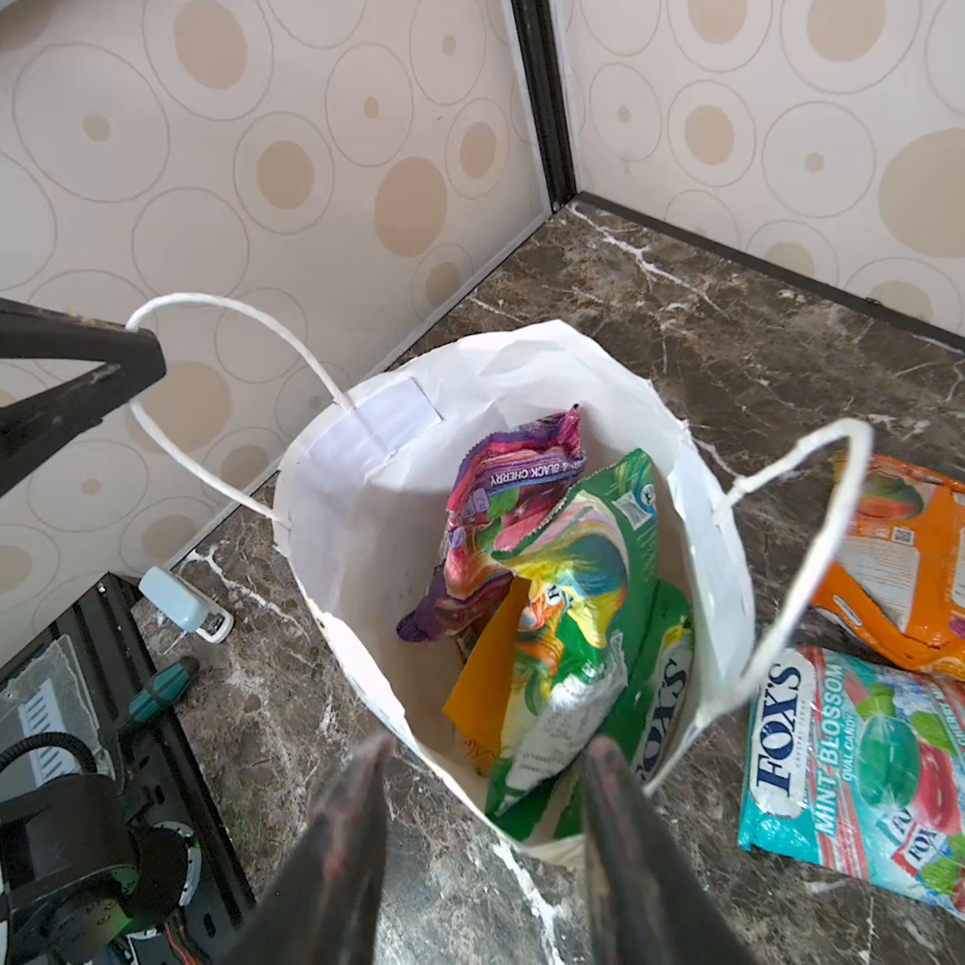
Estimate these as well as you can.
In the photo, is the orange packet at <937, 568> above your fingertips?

yes

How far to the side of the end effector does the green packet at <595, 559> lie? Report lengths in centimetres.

right: 4.9

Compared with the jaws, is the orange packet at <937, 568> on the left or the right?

right

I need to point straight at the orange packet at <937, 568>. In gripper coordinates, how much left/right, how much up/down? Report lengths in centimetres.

right: 30.6; down: 14.6

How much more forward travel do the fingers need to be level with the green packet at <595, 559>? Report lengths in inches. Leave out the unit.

5.2

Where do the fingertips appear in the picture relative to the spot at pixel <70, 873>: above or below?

above

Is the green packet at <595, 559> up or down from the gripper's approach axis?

down

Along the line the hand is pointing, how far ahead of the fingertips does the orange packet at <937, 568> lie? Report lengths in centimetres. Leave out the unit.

24.0

